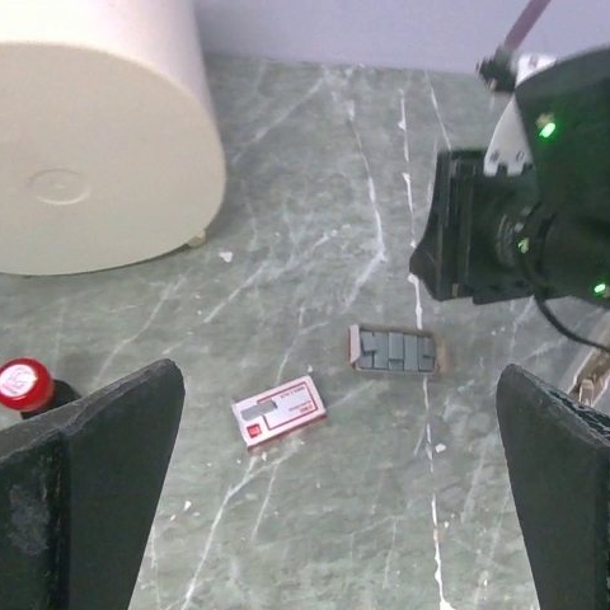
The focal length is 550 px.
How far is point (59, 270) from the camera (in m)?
0.464
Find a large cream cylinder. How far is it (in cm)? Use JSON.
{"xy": [23, 136], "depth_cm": 33.0}
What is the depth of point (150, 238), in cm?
45.5
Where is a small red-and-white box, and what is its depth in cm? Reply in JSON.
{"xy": [285, 407], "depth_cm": 44.3}
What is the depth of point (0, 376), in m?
0.370
